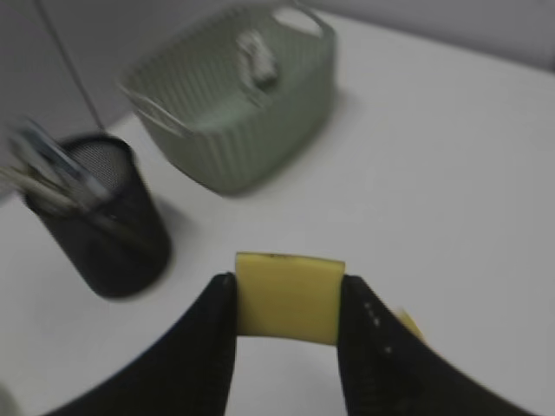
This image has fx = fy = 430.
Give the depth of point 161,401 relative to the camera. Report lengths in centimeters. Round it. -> Roughly 6 centimeters.
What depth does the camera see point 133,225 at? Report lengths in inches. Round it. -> Roughly 13 inches.
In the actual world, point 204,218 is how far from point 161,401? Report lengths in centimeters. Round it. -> Roughly 32 centimeters.
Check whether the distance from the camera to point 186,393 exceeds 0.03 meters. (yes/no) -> Yes.
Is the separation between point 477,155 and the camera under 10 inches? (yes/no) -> No.
